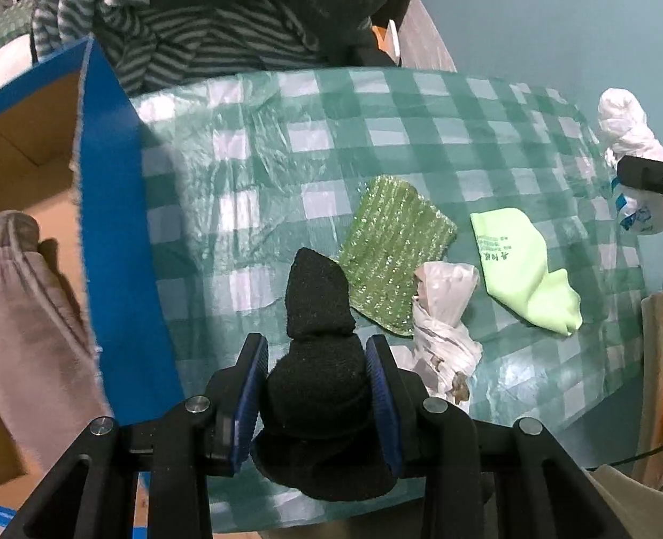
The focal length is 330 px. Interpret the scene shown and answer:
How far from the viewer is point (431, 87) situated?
29.4 centimetres

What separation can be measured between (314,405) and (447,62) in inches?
36.09

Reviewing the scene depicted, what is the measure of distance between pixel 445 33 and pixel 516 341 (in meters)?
0.831

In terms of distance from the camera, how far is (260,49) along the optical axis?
39.5 cm

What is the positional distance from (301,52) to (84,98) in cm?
38.9

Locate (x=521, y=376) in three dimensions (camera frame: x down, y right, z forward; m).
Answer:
(0.095, 0.169, 0.245)

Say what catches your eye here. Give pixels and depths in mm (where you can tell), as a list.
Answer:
- wooden board (656,357)
- lime green cloth (519,261): 251 mm
- grey-pink garment (12,283)
- open blue-sided cardboard box (113,218): 156 mm
- glittery green cloth (394,245): 237 mm
- pale crumpled bag (445,315): 205 mm

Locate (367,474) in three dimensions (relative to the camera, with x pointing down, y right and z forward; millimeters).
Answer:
(69, 13, 96)

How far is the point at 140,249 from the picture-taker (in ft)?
0.650

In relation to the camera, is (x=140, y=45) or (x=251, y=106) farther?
(x=140, y=45)

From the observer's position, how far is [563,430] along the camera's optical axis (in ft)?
0.779

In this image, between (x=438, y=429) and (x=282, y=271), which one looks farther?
(x=282, y=271)

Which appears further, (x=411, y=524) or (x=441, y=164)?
(x=441, y=164)

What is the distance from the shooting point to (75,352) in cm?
17.2

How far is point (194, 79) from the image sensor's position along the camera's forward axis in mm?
409

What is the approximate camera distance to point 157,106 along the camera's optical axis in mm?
247

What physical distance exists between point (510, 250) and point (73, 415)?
359 mm

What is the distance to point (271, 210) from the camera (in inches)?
9.57
